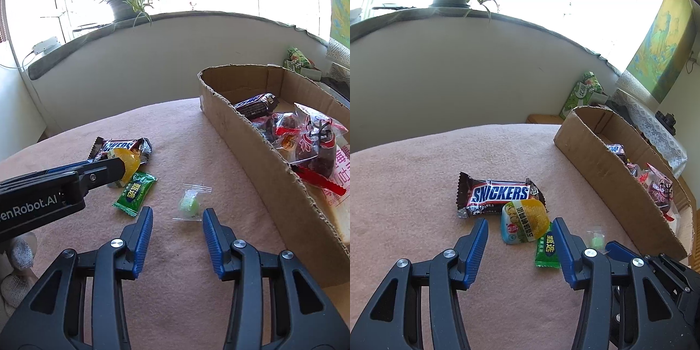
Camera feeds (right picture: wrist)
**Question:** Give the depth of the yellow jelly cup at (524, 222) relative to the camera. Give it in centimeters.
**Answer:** 12.9 cm

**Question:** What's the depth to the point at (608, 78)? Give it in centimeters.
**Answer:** 80.9 cm

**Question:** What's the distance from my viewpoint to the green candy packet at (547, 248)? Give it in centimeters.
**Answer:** 13.2 cm

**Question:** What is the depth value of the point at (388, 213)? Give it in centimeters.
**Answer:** 10.5 cm

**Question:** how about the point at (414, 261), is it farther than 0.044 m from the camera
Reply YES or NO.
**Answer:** YES

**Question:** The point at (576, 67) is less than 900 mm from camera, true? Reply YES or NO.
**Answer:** YES

